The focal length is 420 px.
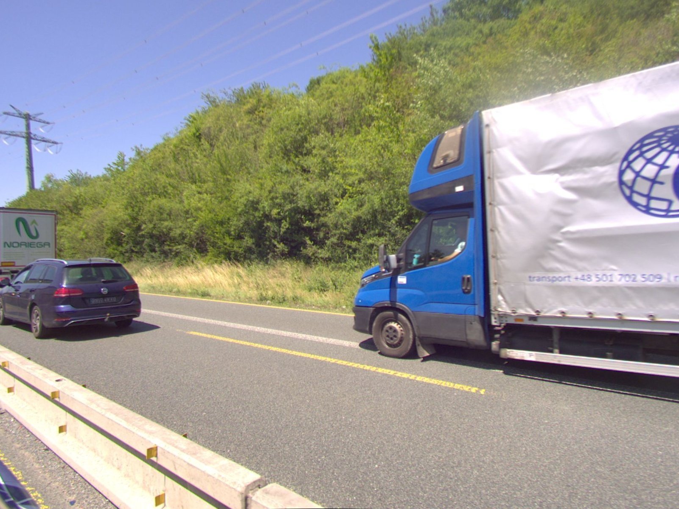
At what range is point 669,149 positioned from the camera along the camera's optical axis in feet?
13.0

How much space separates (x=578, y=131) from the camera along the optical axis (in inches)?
177

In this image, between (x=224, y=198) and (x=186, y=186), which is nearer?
(x=224, y=198)

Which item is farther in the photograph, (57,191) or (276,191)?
(57,191)

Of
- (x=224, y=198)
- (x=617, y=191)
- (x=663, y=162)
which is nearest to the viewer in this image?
(x=663, y=162)

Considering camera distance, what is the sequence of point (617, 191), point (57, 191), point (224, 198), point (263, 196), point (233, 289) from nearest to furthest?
point (617, 191) → point (233, 289) → point (263, 196) → point (224, 198) → point (57, 191)

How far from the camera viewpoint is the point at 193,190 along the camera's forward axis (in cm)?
2234

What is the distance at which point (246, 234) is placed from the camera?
18881 millimetres

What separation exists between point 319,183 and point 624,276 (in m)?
13.0

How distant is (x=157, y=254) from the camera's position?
24.4m

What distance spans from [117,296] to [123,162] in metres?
48.3

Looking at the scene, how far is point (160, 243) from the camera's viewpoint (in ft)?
80.3

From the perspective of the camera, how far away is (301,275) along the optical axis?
16.2 m

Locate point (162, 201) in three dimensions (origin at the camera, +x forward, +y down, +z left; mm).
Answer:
(23941, -2961, 10187)

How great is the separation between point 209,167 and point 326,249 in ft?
27.5

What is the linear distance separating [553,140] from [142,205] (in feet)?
79.5

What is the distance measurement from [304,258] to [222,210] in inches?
202

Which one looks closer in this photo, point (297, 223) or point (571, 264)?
point (571, 264)

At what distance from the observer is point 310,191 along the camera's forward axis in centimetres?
1576

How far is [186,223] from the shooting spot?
2305 cm

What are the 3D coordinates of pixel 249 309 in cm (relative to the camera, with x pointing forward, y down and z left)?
(1199, 151, 260)

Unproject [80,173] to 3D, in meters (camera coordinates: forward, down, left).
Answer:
(59.86, -11.37, 37.50)

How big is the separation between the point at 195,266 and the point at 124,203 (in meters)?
12.8
